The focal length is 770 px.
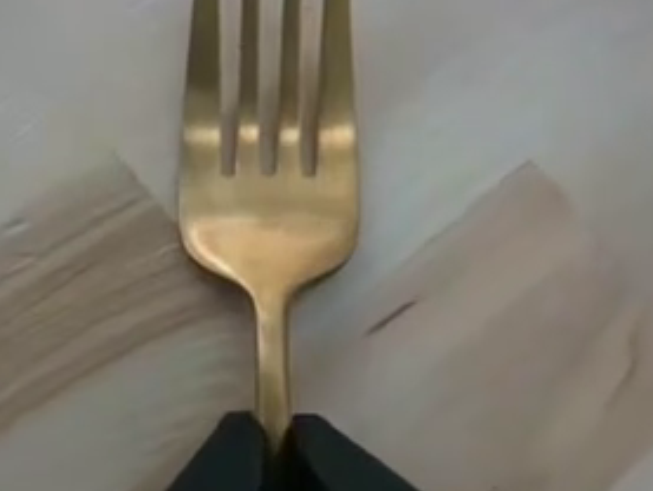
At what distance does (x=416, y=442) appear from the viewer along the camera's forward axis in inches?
4.10

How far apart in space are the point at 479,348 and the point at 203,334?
0.124 feet

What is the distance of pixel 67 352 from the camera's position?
4.00 inches

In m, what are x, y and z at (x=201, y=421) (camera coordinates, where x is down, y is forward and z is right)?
(0.024, 0.102, -0.017)

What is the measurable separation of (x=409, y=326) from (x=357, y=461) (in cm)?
2.5

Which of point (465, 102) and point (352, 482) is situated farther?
point (465, 102)

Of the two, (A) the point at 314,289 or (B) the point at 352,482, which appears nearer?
(B) the point at 352,482

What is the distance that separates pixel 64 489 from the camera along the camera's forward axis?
9.8 cm

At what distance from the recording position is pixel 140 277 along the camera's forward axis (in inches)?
4.11

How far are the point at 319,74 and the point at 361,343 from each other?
1.51 inches

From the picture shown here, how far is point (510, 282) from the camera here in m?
0.11

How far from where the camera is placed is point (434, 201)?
112mm

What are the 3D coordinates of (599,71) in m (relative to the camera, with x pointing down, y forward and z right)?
(-0.024, 0.119, 0.038)

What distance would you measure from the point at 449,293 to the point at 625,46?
4.5 cm

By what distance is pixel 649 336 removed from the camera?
111mm

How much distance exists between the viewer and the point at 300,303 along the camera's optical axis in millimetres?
107

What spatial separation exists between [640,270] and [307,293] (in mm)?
46

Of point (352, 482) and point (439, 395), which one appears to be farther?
point (439, 395)

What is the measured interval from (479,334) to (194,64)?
5.5 cm

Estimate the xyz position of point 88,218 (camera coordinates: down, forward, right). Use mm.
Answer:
(-4, 106, -34)

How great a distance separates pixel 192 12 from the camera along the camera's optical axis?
0.368ft
